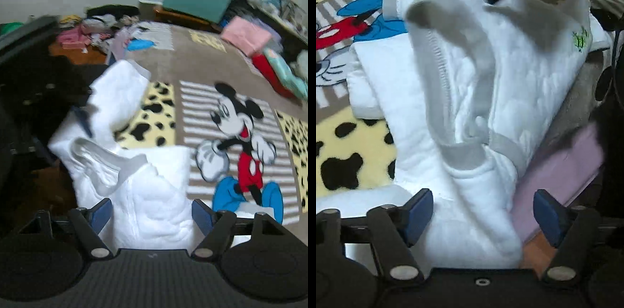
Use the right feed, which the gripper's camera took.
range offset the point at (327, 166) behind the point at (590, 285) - 14.8 cm.
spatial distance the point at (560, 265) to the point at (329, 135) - 22.1 cm.
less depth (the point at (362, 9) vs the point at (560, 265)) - The point at (560, 265).
